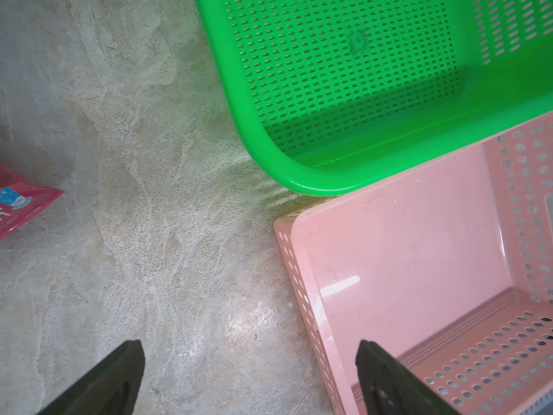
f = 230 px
Q1. Where along the depth axis is the spot at pixel (73, 220), counting from the camera? Answer in a sentence.
A1. It's 187 mm away.

Q2. depth of the spot at pixel (35, 33)
Answer in a sentence.
A2. It's 180 mm away.

Q3. From where this photo was taken, how far away is the spot at pixel (124, 33)? Tell me briefly.
A3. Looks like 203 mm.

Q4. Tell me how far into the scene the spot at pixel (202, 70) sits, measured from the camera. Tell me briefly.
A4. Depth: 225 mm.

Q5. What is the distance between the spot at pixel (447, 146) and the spot at pixel (35, 33), measured point to point? Tell me briefly.
A5. About 344 mm apart.

Q6. How far back from the lens is the spot at pixel (259, 255)? Answer in a sentence.
A6. The camera is 242 mm from the spot at pixel (259, 255).

Q7. So how far away from us is the spot at pixel (108, 26) in this picture? Tell me briefly.
A7. Close to 198 mm.

